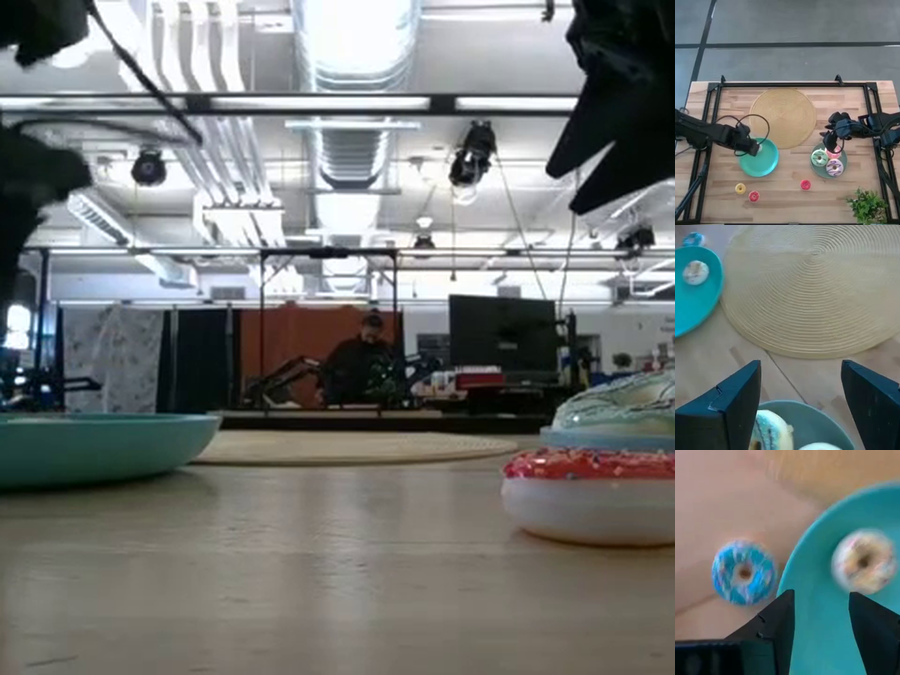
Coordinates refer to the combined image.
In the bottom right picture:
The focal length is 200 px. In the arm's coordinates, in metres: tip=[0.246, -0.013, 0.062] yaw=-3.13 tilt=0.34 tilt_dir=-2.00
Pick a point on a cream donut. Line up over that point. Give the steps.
Cream donut: pixel (863, 562)
Spot straight below the gripper: (811, 587)
Gap right in the image ~ 0.037 m
Gap up in the image ~ 0.019 m
Image right, in the arm's axes = (cos(yaw), sin(yaw)) = (cos(-3.13), sin(-3.13)) = (-1.000, -0.012)
Image up, in the arm's axes = (-sin(yaw), cos(yaw)) = (0.012, -1.000)
Move = gap right * image right + gap up * image up = 0.037 * (-1.000, -0.012) + 0.019 * (0.012, -1.000) = (-0.037, -0.019) m
New position = tip + move = (0.246, -0.013) + (-0.037, -0.019) = (0.209, -0.032) m
Length of the move = sqrt((-0.037)**2 + (-0.019)**2) = 0.042 m
Lined up before the move (within 0.02 m)? 0.042 >= 0.02, so no
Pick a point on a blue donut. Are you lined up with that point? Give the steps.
Blue donut: pixel (743, 572)
Spot straight below the gripper: (811, 587)
Gap right in the image ~ -0.051 m
Gap up in the image ~ 0.012 m
Image right, in the arm's axes = (cos(yaw), sin(yaw)) = (cos(-3.13), sin(-3.13)) = (-1.000, -0.012)
Image up, in the arm's axes = (-sin(yaw), cos(yaw)) = (0.012, -1.000)
Move = gap right * image right + gap up * image up = -0.051 * (-1.000, -0.012) + 0.012 * (0.012, -1.000) = (0.051, -0.011) m
New position = tip + move = (0.246, -0.013) + (0.051, -0.011) = (0.297, -0.024) m
Length of the move = sqrt(0.051**2 + (-0.011)**2) = 0.052 m
Lined up (within 0.02 m)? 0.052 >= 0.02, so no
